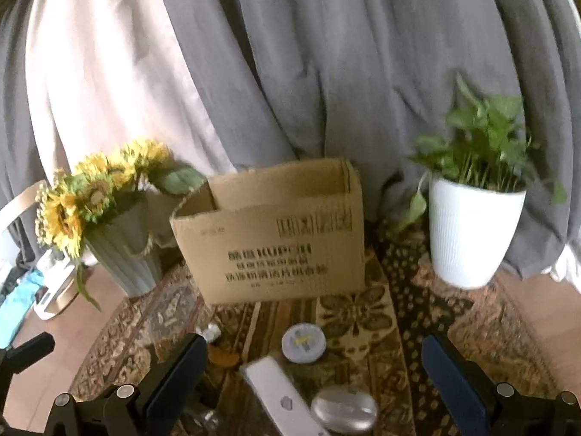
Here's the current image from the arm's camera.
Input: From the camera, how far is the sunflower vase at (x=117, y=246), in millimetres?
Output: 334 mm
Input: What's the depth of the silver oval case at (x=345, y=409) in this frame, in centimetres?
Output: 19.8 cm
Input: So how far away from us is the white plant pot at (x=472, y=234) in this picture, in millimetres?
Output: 272 mm
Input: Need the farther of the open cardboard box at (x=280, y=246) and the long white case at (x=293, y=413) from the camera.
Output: the open cardboard box
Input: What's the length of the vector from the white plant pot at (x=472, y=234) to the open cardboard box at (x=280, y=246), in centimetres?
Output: 23.0 cm
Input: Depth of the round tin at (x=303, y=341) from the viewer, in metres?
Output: 0.278 m
